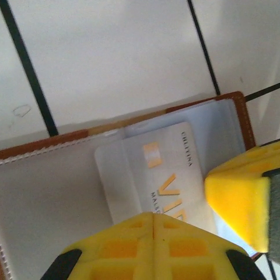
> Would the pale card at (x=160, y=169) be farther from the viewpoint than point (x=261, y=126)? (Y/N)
N.
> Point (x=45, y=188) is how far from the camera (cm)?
It's about 9.1 cm away.
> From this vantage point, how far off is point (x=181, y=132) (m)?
Approximately 0.121 m.
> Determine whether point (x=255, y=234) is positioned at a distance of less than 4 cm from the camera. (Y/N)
N.
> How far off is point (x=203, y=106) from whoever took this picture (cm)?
The depth is 13.0 cm.
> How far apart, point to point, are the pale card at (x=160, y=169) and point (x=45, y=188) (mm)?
52 mm or so.
